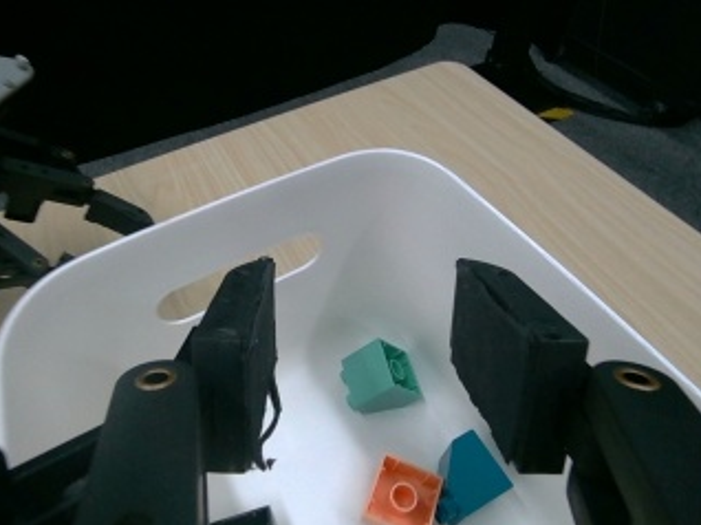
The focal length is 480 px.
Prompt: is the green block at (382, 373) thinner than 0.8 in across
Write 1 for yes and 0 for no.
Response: 0

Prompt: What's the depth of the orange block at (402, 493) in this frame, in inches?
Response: 9.3 in

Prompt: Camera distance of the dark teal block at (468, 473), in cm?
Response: 23.1 cm

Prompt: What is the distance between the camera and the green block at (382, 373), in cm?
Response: 26.5 cm

